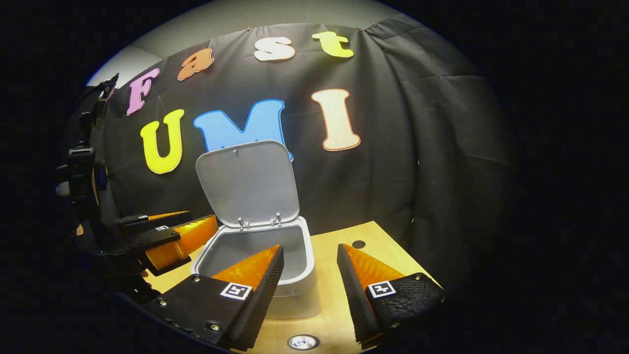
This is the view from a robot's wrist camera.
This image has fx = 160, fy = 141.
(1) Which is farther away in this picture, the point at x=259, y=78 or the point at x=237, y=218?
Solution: point at x=259, y=78
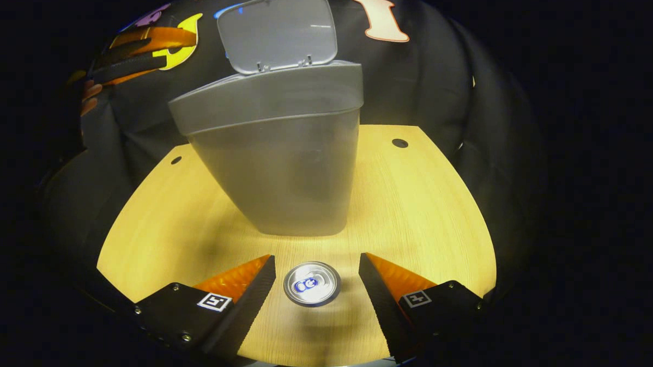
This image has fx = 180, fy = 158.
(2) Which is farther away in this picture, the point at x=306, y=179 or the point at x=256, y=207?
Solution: point at x=256, y=207
